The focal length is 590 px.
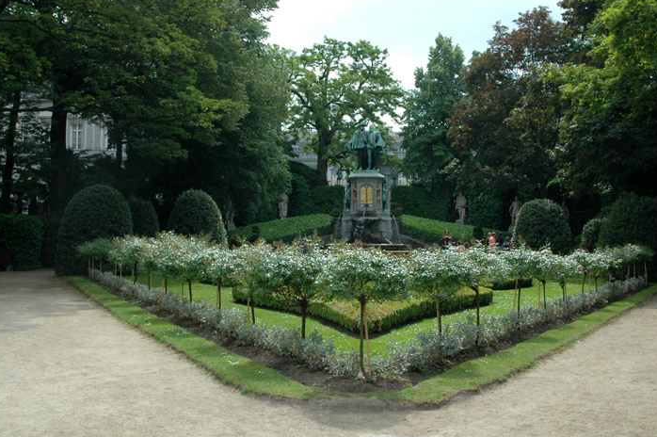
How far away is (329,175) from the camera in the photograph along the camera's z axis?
76.7 metres

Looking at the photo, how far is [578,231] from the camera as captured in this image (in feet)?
113

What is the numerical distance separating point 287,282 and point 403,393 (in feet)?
7.42

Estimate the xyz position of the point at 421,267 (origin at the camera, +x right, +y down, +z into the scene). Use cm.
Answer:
(130, 68, 817)

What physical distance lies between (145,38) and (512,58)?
21641 mm

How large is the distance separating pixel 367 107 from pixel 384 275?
4007 centimetres

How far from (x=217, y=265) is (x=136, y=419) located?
4.08m

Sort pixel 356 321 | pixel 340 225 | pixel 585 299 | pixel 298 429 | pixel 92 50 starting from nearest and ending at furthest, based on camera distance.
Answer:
pixel 298 429 → pixel 356 321 → pixel 585 299 → pixel 92 50 → pixel 340 225

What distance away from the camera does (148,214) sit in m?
24.5

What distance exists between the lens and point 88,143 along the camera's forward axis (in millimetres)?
53310

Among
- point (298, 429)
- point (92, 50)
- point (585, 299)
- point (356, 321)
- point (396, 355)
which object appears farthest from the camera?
point (92, 50)

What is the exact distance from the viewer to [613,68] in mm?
18990

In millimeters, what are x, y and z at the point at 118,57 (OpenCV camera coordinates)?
(-8177, -6245, 23021)

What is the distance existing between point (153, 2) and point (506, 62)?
21.1 meters

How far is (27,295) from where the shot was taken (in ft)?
53.6

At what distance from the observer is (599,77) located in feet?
64.8

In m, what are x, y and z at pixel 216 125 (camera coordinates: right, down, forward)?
(-5.36, -4.43, 28.15)

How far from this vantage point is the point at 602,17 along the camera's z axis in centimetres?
1774

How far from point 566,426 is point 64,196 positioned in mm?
25920

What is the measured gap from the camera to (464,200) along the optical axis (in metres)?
43.5

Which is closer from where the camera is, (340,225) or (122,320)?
(122,320)

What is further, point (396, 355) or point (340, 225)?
point (340, 225)

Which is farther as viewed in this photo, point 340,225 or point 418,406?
point 340,225
